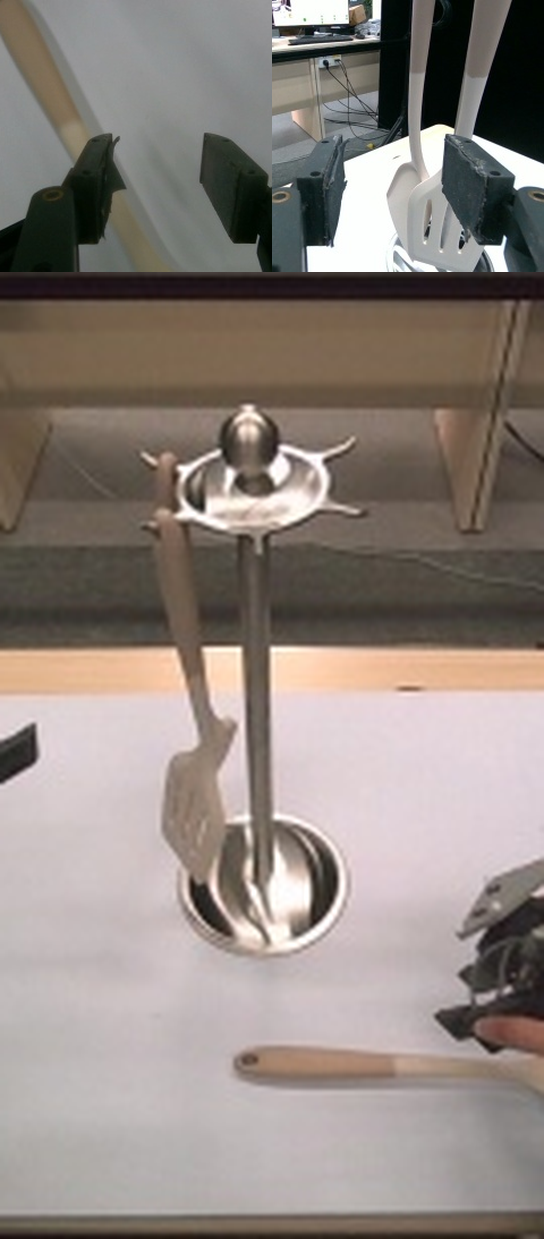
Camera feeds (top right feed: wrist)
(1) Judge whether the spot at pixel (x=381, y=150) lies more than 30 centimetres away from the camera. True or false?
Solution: true
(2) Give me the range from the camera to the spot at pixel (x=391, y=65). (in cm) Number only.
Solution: 154.9
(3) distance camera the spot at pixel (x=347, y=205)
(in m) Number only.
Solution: 0.437
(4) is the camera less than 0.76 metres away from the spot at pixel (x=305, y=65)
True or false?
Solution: false
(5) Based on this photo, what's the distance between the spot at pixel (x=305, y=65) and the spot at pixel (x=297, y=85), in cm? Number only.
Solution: 14.2
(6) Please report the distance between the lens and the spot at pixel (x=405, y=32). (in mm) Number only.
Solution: 1484
